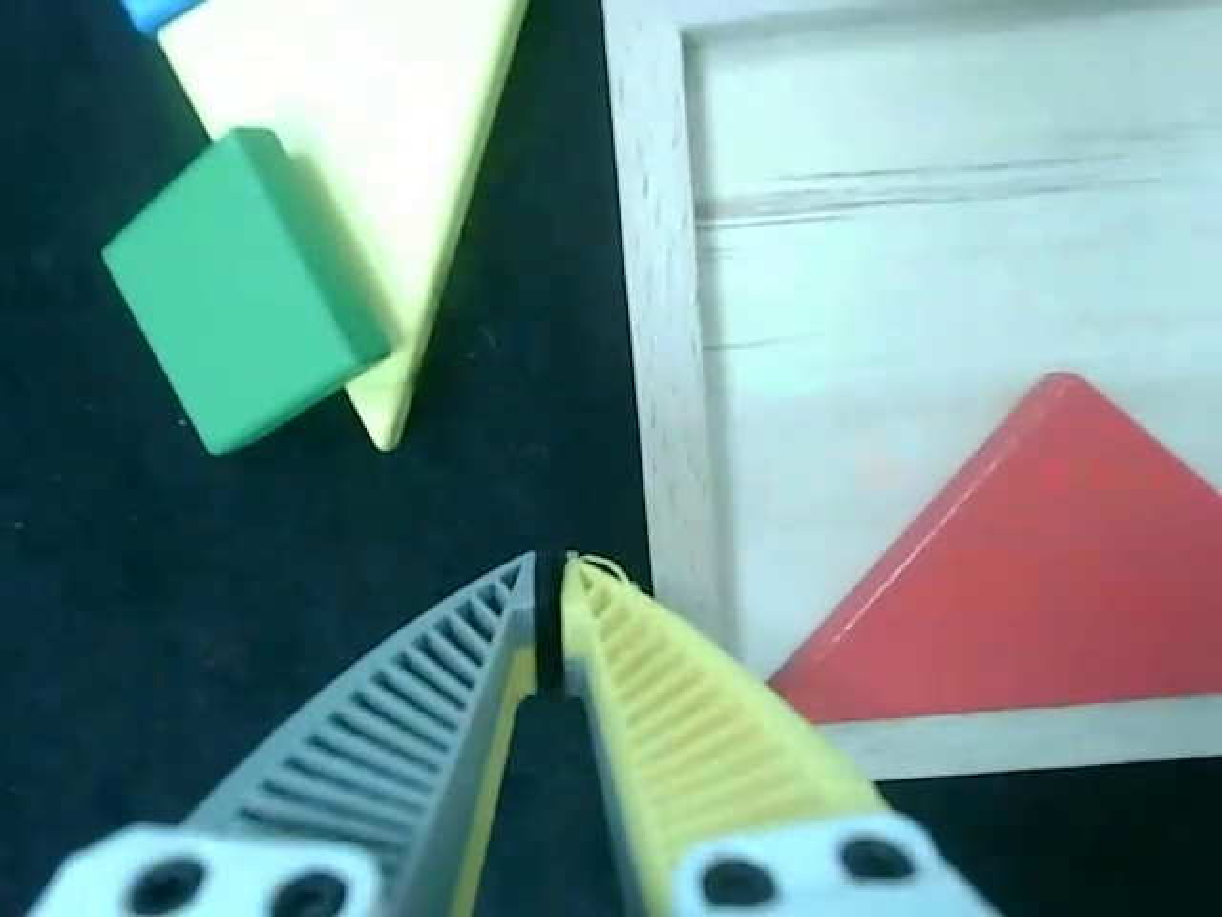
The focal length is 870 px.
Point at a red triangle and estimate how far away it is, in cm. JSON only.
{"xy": [1012, 575], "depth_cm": 12.6}
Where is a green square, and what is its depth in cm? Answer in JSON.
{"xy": [239, 287], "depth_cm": 11.9}
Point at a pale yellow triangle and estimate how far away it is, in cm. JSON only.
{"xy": [392, 115], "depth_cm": 12.2}
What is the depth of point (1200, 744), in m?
0.13
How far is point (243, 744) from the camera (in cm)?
14.4
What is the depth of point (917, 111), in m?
0.12
